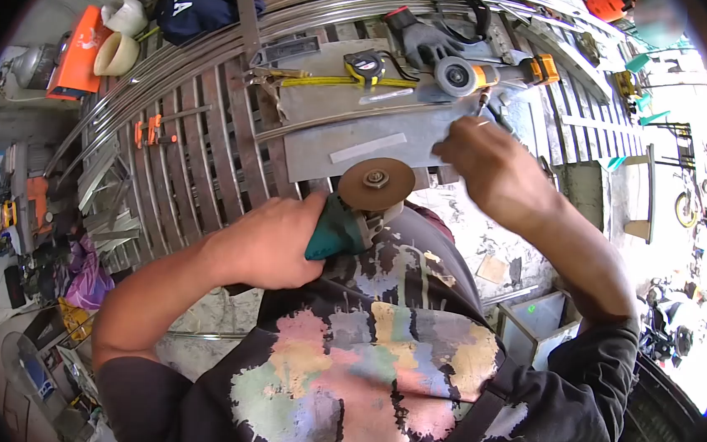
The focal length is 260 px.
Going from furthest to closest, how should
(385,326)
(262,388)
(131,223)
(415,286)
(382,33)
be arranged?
(131,223) > (382,33) > (415,286) > (385,326) > (262,388)

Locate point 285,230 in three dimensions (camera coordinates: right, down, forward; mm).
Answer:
(-68, 9, 249)

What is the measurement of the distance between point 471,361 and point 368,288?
13.8cm

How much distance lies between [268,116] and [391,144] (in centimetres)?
29.9

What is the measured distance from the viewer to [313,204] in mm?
293

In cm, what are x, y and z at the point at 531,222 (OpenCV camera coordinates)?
(16.7, -0.1, 19.9)

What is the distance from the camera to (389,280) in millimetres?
284

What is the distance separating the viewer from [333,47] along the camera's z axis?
520 mm

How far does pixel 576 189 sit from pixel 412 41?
1.609 m

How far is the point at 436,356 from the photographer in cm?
20.5

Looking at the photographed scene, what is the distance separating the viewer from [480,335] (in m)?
0.222

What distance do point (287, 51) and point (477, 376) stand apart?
0.705 metres

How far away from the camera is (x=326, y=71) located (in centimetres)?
53.6

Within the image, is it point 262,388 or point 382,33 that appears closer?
point 262,388

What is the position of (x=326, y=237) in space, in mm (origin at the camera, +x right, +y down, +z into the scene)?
(-31, 19, 293)

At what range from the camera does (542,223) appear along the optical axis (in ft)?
0.643

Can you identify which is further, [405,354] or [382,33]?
[382,33]

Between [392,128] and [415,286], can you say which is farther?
[392,128]

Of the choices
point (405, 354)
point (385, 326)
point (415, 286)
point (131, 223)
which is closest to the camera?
point (405, 354)

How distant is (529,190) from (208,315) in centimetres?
202.0

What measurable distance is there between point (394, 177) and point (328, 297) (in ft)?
0.503

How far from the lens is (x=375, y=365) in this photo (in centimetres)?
19.0

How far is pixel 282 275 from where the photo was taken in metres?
0.251
